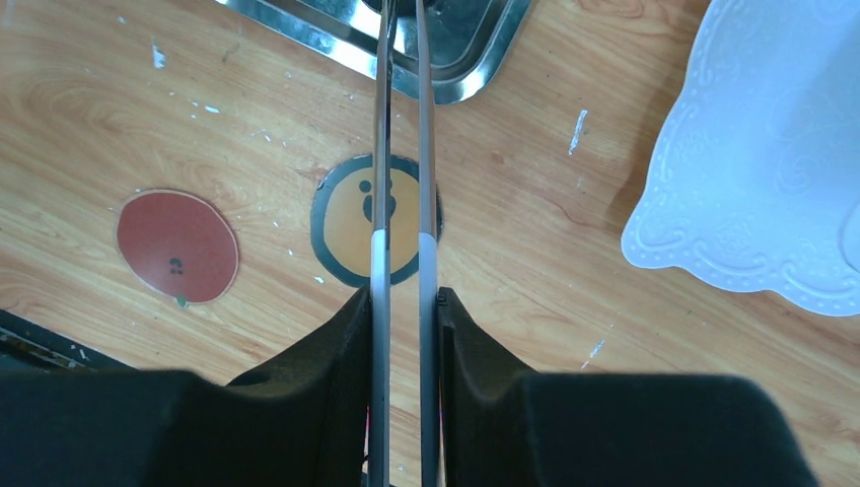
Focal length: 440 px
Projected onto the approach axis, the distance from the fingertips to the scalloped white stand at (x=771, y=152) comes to 113 millimeters.
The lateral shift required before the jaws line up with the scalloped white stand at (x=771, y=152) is 198 millimeters right.
